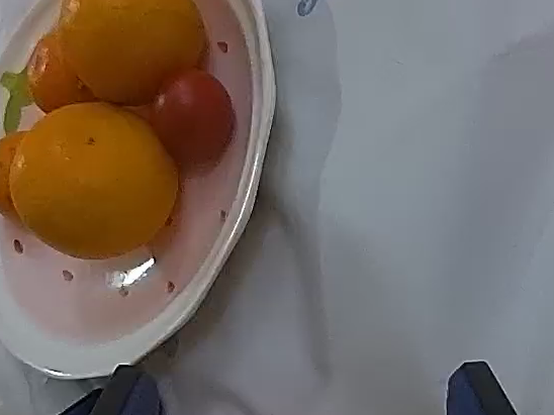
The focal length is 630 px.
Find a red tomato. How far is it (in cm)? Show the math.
Position in the image: (194, 119)
Endpoints: (170, 80), (220, 155)
Size in pixels = √((220 − 170)² + (155 − 80)²) = 90 px
Actual size ≈ 3.3 cm
Distance = focal length × actual size ÷ size in pixels = 630 × 3.3 ÷ 90 = 23.1 cm
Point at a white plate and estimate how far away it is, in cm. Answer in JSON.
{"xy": [71, 315], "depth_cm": 26.4}
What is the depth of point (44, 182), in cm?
21.1
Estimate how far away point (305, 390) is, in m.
0.203
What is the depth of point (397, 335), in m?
0.175
